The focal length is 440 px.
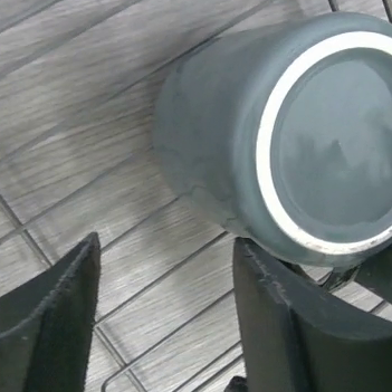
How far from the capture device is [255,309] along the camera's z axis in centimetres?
10.9

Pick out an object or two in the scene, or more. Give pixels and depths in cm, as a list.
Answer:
- dark grey mug (314, 134): 13.4 cm

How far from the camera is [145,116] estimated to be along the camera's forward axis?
8.84 inches

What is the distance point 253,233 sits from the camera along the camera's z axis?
0.456ft

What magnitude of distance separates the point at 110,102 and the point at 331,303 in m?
0.160

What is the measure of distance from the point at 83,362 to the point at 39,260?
0.389 feet

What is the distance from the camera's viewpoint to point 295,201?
13.7cm

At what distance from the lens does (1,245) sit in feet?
0.698

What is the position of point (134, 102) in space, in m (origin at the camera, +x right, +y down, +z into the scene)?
(-0.031, -0.048, 0.221)

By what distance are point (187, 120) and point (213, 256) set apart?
0.116 m

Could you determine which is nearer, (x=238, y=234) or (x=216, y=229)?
(x=238, y=234)

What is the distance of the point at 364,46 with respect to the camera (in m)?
0.131

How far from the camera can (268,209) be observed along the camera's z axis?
0.132 metres

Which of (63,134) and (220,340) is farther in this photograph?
(220,340)

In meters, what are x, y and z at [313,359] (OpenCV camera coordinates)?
(0.018, 0.025, 0.067)

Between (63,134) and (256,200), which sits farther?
(63,134)

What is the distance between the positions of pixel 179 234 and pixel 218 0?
126 mm

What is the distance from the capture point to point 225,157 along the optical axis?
132 millimetres
